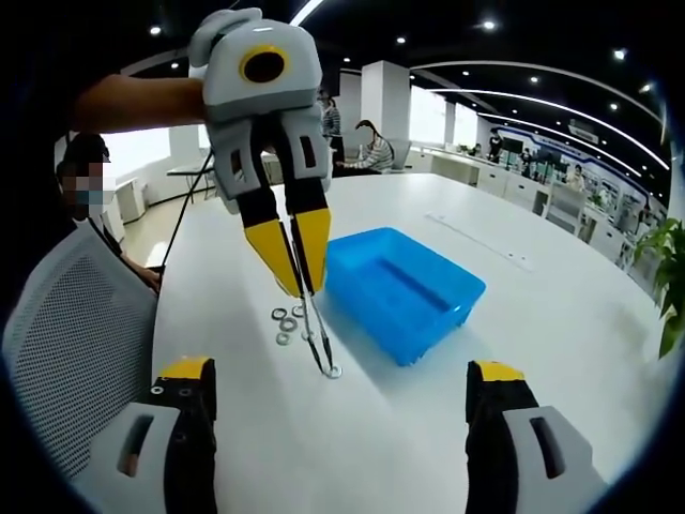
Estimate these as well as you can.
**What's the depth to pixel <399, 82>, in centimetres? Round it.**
I'd estimate 327 cm.

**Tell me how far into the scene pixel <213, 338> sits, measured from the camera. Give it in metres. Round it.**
Close to 0.20 m.

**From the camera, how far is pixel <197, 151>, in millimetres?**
3076 mm from the camera.

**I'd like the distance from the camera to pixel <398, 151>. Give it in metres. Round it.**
I'd say 2.24 m.

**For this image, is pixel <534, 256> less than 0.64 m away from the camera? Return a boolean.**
True

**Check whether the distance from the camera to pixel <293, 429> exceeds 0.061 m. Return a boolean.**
True

